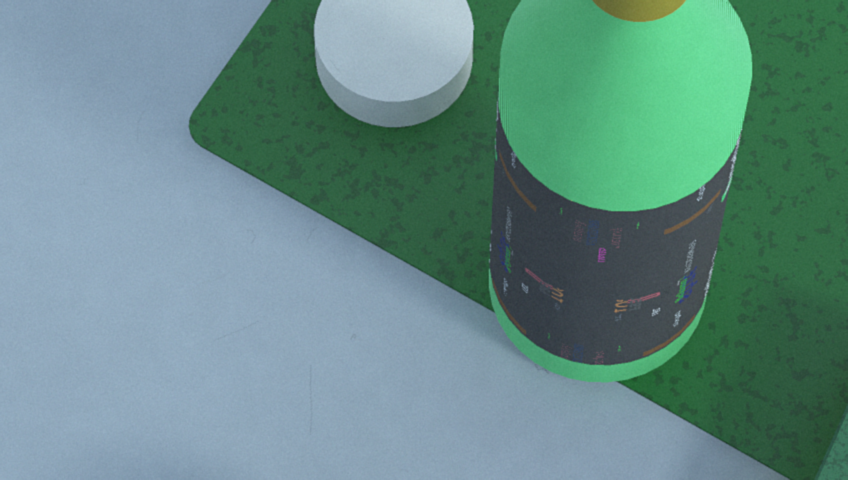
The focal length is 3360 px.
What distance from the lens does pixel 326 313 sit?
106.2 centimetres

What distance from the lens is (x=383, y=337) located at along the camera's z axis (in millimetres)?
1059

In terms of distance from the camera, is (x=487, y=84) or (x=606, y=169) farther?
(x=487, y=84)

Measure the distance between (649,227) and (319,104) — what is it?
7.14 inches

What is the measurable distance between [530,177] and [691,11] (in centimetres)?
7.8

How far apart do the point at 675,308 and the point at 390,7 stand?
0.146 metres

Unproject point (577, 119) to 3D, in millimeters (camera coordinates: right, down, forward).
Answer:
(41, -32, 901)

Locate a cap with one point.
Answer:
(394, 57)

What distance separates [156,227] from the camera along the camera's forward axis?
3.523 feet

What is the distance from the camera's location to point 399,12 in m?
1.081

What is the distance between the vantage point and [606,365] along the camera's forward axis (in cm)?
103.8

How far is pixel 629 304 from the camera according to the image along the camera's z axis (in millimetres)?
993

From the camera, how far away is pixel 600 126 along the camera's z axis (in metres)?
0.899

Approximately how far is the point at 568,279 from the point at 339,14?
0.148 m

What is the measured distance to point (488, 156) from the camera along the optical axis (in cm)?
108.2

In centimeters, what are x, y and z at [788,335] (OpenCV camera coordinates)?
(11.5, 3.0, 105.8)

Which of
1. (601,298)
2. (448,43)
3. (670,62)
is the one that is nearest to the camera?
(670,62)

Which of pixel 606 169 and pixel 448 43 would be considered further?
pixel 448 43
